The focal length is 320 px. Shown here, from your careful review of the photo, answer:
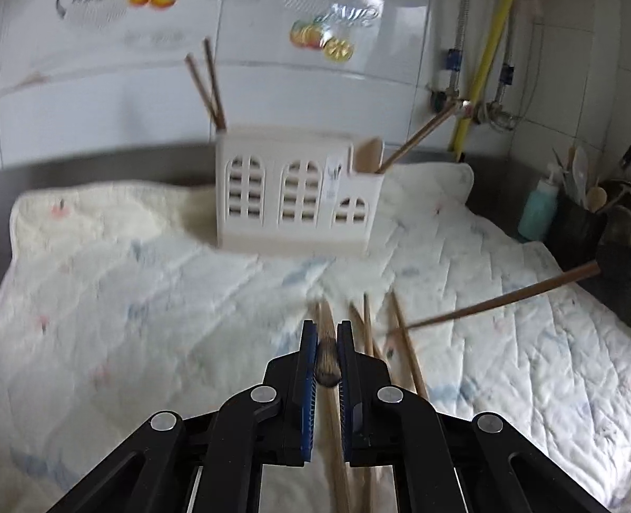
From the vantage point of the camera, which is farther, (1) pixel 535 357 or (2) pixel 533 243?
(2) pixel 533 243

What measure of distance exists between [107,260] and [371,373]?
1.173 feet

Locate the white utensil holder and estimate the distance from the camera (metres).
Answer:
(297, 195), 0.353 metres

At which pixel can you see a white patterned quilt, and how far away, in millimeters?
(115,308), 268 millimeters

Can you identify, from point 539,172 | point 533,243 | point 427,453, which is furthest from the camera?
point 539,172

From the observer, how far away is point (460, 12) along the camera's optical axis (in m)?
0.386

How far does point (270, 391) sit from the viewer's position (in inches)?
3.17

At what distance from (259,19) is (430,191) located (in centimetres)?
40.9

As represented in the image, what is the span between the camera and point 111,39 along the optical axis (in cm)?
27.7

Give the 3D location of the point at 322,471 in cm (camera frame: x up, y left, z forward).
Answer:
(-13.5, -0.3, 17.2)

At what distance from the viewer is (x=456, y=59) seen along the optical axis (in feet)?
1.429

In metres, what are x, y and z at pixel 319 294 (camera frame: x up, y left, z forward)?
(-0.039, -0.005, 0.334)

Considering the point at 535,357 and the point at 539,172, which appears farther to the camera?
the point at 539,172

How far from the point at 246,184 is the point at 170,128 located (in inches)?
6.00

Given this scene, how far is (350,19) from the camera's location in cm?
38.0

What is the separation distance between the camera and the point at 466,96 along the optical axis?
51.6 centimetres

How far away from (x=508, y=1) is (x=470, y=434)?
0.633 meters

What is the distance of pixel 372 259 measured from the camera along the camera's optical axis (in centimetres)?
40.5

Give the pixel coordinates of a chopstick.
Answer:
(327,366)

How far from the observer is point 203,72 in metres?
0.355
